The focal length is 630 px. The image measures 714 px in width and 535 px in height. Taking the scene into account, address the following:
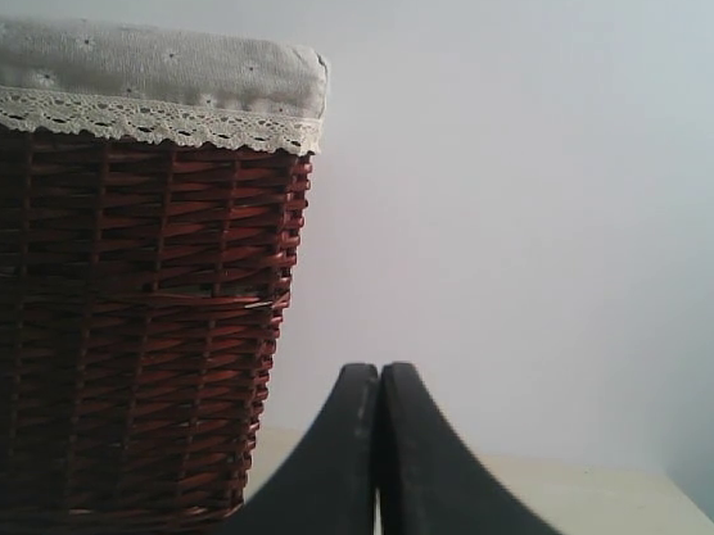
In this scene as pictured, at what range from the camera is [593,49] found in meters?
0.610

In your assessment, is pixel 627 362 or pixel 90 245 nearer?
pixel 90 245

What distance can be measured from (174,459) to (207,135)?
0.238 metres

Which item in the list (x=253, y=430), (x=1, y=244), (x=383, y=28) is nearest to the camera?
(x=1, y=244)

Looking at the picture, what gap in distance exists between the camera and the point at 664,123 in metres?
0.631

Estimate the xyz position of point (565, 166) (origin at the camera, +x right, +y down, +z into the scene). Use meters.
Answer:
(0.214, -0.104, 0.641)

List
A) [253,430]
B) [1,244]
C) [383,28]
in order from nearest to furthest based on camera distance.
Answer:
[1,244] → [253,430] → [383,28]

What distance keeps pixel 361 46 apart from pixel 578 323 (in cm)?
37.3

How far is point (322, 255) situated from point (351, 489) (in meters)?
0.588

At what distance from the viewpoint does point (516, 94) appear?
62.1 centimetres

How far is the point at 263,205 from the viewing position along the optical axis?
1.420ft

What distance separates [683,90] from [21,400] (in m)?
0.639

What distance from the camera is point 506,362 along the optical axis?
2.292ft

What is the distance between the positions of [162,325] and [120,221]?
0.076m

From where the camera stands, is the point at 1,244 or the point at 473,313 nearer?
the point at 1,244

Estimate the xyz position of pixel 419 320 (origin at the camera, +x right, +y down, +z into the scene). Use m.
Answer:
(0.067, 0.057, 0.683)

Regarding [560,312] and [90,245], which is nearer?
[90,245]

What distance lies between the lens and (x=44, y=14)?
59.4 centimetres

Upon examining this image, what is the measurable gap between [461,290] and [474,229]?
0.068m

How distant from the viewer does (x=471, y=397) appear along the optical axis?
2.327 ft

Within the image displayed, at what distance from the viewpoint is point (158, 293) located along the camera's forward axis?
1.413ft

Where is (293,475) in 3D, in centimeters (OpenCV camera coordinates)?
(-0.8, 2.6, 8.0)

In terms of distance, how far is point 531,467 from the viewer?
0.714m
